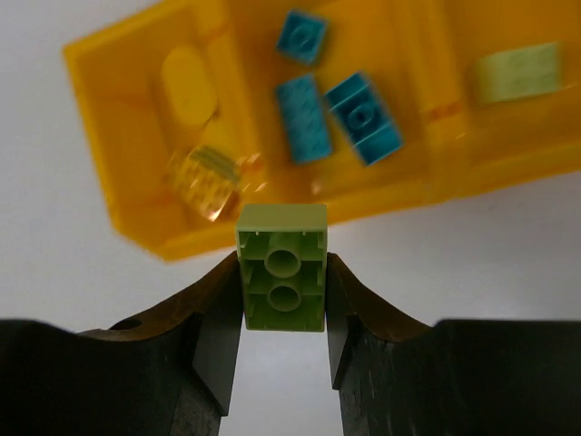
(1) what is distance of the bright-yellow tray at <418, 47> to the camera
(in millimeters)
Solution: Approximately 198 millimeters.
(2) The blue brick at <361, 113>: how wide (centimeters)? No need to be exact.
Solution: I'd say 3 centimeters.
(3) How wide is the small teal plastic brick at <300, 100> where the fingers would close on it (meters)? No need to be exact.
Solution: 0.03 meters, roughly.
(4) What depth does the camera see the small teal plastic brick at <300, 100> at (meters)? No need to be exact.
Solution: The camera is 0.27 meters from the small teal plastic brick at <300, 100>.
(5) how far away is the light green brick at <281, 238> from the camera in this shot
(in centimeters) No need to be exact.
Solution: I'd say 13 centimeters.
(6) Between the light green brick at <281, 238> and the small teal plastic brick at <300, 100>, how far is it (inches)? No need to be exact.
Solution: Estimated: 7 inches.
